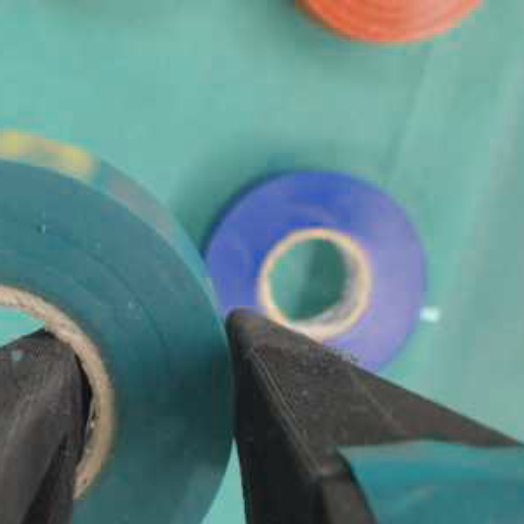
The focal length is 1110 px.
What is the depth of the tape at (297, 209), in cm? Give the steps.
Physical span ~ 7.4 cm
Edge pixels: (223, 217), (423, 298)
Apparent span = sqrt((423 - 223)**2 + (298 - 217)**2) = 216 px
Depth = focal length * physical span / apparent span = 1110 * 7.4 / 216 = 38.0 cm
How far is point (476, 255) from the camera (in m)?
0.392
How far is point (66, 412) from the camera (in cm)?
13.2
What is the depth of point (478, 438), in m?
0.105
